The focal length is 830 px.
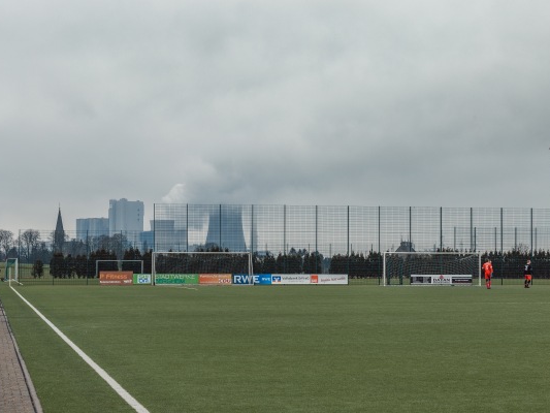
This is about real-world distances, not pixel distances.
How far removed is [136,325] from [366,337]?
19.9 ft

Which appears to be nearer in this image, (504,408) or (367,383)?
(504,408)

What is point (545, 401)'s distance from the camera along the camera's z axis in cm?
956

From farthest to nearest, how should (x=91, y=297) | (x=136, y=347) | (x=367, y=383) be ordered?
1. (x=91, y=297)
2. (x=136, y=347)
3. (x=367, y=383)

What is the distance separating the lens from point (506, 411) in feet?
29.2

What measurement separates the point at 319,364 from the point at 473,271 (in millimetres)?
51992

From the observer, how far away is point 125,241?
224 ft

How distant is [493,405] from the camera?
30.4 feet

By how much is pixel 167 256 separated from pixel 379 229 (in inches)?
680

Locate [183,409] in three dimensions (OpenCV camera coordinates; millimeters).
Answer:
(-989, 2184, 8941)

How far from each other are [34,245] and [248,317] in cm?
4950

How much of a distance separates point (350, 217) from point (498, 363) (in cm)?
5334

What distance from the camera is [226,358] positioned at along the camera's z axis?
44.2 ft

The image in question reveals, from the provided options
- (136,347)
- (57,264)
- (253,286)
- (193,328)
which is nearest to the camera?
(136,347)

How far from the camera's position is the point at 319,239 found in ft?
214

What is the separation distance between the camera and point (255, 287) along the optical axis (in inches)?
2066

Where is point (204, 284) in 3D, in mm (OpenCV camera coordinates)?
(-4828, 5361, 57129)

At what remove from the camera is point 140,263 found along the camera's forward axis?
65742mm

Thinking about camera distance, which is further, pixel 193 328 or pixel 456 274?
pixel 456 274

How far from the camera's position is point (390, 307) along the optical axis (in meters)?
28.7

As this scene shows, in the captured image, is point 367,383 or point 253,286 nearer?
point 367,383

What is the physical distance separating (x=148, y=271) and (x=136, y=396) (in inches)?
2239

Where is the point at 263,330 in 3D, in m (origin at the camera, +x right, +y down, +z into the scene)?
(-0.26, 2.81, 18.76)
